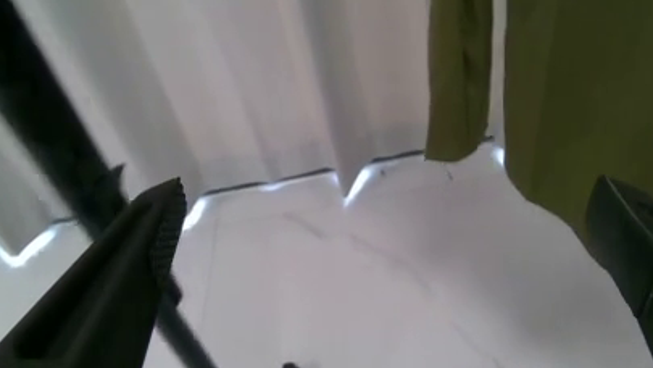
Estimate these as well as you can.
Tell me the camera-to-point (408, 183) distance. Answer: 48.2 inches
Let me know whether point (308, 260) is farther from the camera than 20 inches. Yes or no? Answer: yes
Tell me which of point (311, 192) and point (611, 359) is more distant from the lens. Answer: point (311, 192)
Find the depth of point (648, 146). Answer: 14.7 inches
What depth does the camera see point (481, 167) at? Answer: 47.8 inches
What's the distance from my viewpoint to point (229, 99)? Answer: 46.4 inches
